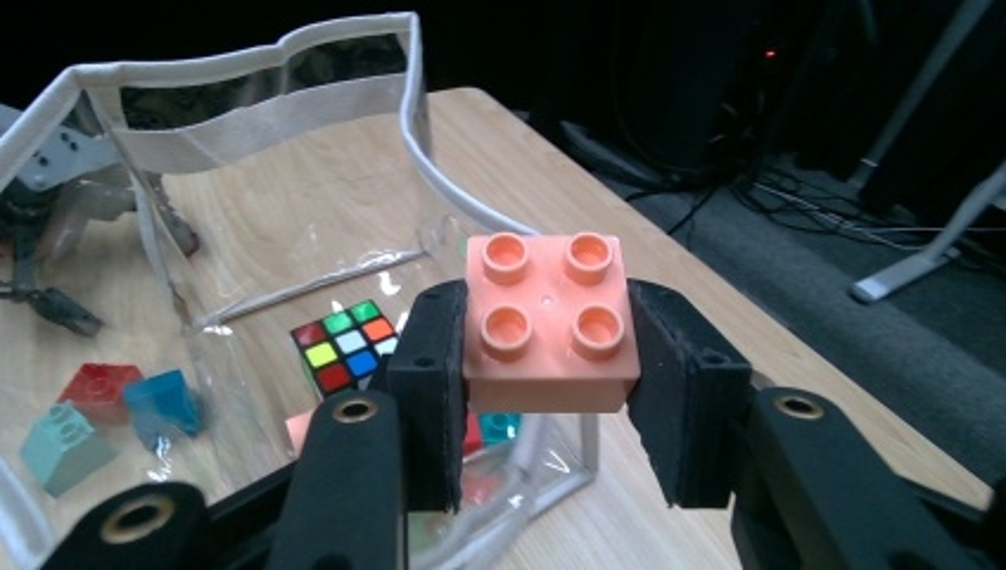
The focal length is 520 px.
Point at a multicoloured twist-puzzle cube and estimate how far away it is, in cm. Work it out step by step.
Pixel: (345, 340)
Edges: (304, 366), (391, 330)
Span in pixels = √((391 − 304)² + (366 − 330)²) = 94 px
True span ≈ 5.5 cm
Distance = focal length × true span / span in pixels = 520 × 5.5 / 94 = 30.4 cm
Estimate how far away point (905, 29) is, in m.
1.626
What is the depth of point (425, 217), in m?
0.504
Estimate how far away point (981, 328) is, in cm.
144.1
